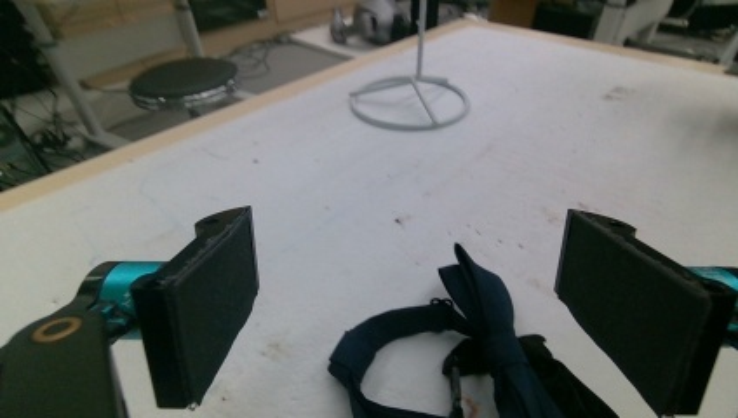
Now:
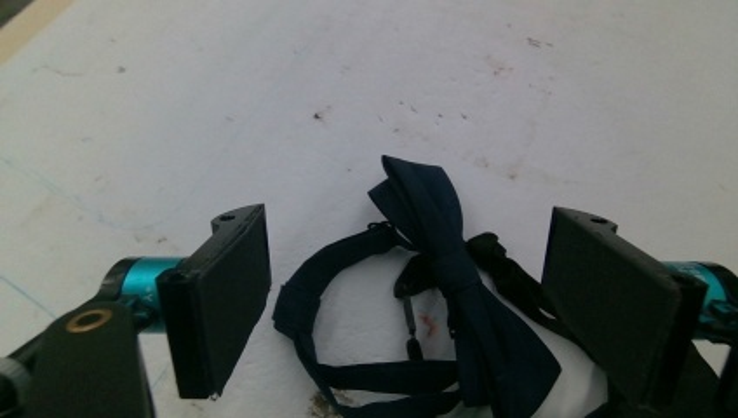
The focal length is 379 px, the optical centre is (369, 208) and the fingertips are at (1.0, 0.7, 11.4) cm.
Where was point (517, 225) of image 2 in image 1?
[564, 340]
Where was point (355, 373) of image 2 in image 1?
[398, 416]
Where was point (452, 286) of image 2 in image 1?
[501, 361]
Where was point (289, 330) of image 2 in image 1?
[343, 369]
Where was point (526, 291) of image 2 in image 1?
[573, 394]
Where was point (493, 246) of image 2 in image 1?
[540, 347]
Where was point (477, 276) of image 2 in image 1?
[526, 358]
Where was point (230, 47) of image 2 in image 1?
[340, 164]
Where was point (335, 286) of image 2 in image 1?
[388, 351]
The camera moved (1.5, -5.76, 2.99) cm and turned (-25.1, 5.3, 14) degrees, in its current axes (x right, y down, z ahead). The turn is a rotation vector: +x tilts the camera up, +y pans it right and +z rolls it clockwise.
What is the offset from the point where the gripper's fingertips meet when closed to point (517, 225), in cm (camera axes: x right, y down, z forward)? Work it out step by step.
Same point in image 1: (564, 340)
Lens distortion: small
Corrected for the turn = (564, 340) rotated by (25.1, -5.3, -14) degrees = (522, 125)
Disparity in y = 125 − 225 = -100 px
Pixels from centre = 125 − 208 = -83 px
Depth = (focal length × move down − pixels from centre × move ahead) / disparity = (379 × (-5.76) − (-83) × 2.99) / (-100) = (-2183.04 − (-248.17)) / (-100) = -1934.87 / (-100) = 19.3 cm
Right of the camera = (x − centre x) × depth / focal length = (517 − 369) × 19.3 / 379 = 7.5 cm
Down from the camera = (y − centre y) × depth / focal length = (225 − 208) × 19.3 / 379 = 0.9 cm
From the fingertips = (right, down, depth) − fingertips = (7.5, 0.9, 19.3) − (1.0, 0.7, 11.4) = (6.5, 0.2, 7.9) cm
Between the fingers? no
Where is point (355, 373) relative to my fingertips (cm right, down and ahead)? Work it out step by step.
Same point in image 1: (398, 416)
Lens distortion: small
Corrected for the turn = (398, 416) rotated by (25.1, -5.3, -14) degrees = (386, 226)
Disparity in y = 226 − 373 = -147 px
Pixels from centre = 226 − 208 = 18 px
Depth = (focal length × move down − pixels from centre × move ahead) / disparity = (379 × (-5.76) − 18 × 2.99) / (-147) = (-2183.04 − 53.82) / (-147) = -2236.86 / (-147) = 15.2 cm
Right of the camera = (x − centre x) × depth / focal length = (355 − 369) × 15.2 / 379 = -0.6 cm
Down from the camera = (y − centre y) × depth / focal length = (373 − 208) × 15.2 / 379 = 6.6 cm
From the fingertips = (right, down, depth) − fingertips = (-0.6, 6.6, 15.2) − (1.0, 0.7, 11.4) = (-1.6, 5.9, 3.8) cm
Between the fingers? no
